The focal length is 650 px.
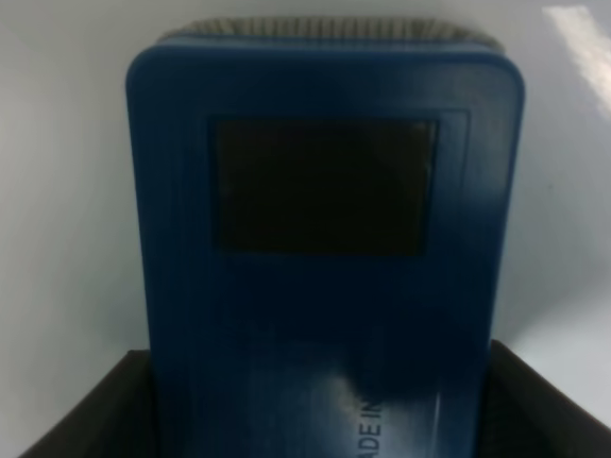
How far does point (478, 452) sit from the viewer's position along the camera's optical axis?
0.380 feet

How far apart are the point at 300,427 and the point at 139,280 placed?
0.04m

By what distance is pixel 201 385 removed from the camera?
4.15 inches

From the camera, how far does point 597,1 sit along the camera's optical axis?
105 millimetres

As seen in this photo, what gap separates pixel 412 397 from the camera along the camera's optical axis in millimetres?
106

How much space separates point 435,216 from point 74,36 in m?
0.07

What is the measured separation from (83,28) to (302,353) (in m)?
0.07

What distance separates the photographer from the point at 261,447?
0.11 meters

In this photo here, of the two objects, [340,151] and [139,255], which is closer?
[340,151]

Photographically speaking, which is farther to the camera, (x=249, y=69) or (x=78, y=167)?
(x=78, y=167)

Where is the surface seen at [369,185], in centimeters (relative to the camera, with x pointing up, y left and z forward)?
(0.6, -0.9, 9.4)

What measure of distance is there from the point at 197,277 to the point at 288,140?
1.02 inches

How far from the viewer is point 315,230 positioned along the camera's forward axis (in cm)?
9.6

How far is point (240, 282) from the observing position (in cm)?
9.9

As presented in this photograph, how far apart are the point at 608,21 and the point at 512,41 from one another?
1.5 cm

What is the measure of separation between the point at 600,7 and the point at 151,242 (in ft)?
0.26

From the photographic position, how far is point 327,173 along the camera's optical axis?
0.09m

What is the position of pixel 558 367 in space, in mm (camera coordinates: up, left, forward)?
(-28, -50, 129)

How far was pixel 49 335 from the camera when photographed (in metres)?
0.14

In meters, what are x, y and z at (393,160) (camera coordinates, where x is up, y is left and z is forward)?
(0.010, -0.013, 0.093)
